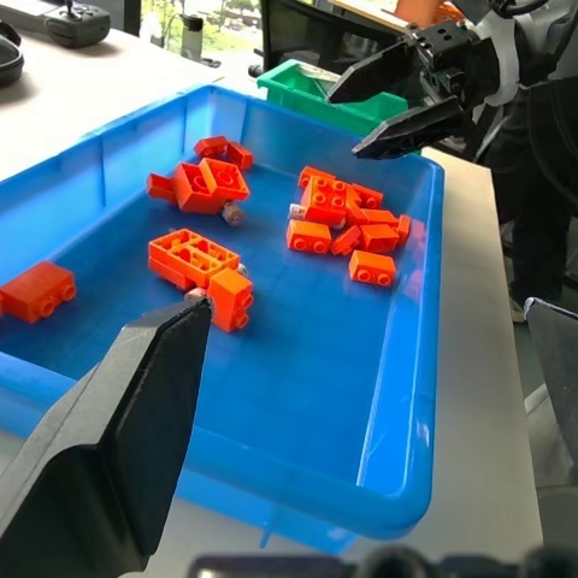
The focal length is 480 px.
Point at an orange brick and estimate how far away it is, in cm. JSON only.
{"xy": [370, 267], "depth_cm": 34.5}
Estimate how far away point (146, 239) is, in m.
0.322
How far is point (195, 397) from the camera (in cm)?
9.4
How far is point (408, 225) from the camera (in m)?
0.403
